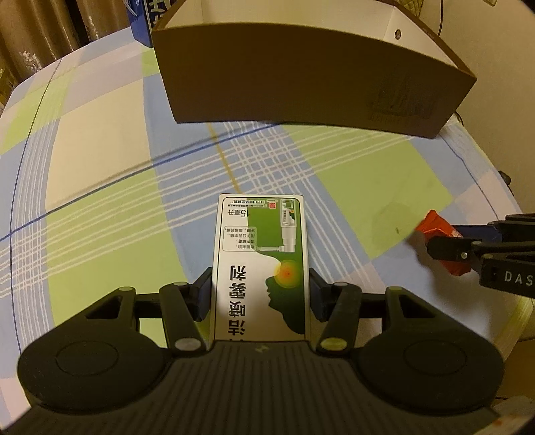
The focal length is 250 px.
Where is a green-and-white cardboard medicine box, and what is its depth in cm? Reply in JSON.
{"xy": [262, 264], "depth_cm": 13.7}
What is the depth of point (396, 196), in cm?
23.1
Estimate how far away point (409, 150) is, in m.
0.263
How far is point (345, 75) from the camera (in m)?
0.201
